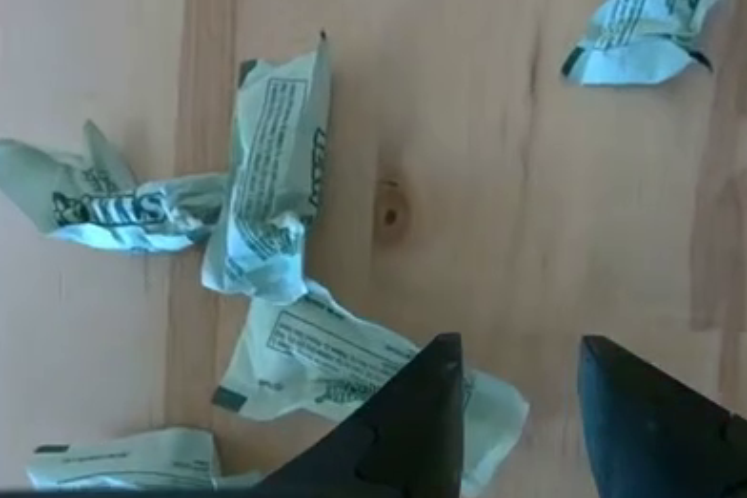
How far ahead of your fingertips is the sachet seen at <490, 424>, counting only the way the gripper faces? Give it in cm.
0.8
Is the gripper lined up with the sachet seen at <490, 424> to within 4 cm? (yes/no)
yes
